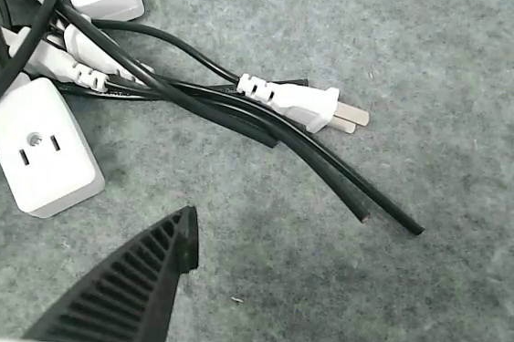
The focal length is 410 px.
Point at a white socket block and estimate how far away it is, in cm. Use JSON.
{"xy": [43, 149], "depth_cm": 15.3}
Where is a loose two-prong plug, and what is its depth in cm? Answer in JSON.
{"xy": [305, 105], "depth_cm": 16.6}
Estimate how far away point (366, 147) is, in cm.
17.6
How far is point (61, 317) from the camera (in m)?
0.079
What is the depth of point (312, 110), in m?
0.166
